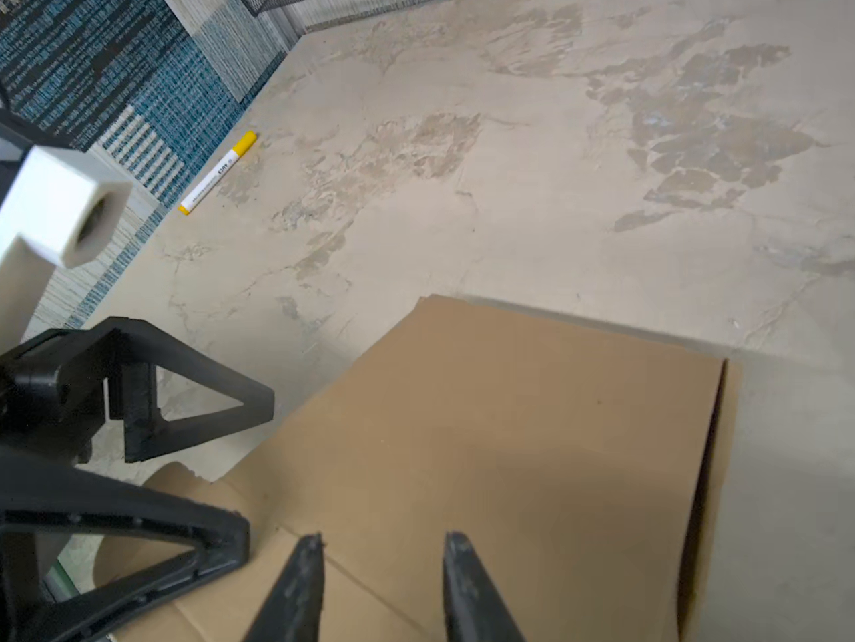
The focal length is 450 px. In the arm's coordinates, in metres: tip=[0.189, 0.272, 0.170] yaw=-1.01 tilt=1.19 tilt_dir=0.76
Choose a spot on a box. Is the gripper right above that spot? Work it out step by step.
Box: pixel (391, 449)
Where the gripper would land: (531, 634)
Error right in the picture ≈ -0.028 m
Error up in the picture ≈ 0.055 m
Picture right, in the arm's axes = (cos(yaw), sin(yaw)) = (cos(-1.01), sin(-1.01)) = (0.532, -0.847)
Picture up, in the arm's axes = (-sin(yaw), cos(yaw)) = (0.847, 0.532)
Move = error right * picture right + error up * picture up = -0.028 * (0.532, -0.847) + 0.055 * (0.847, 0.532) = (0.032, 0.053) m
New position = tip + move = (0.189, 0.272) + (0.032, 0.053) = (0.221, 0.325) m
Distance to move = sqrt(0.032^2 + 0.053^2) = 0.062 m
Lined up (within 0.02 m)? 0.062 >= 0.02, so no
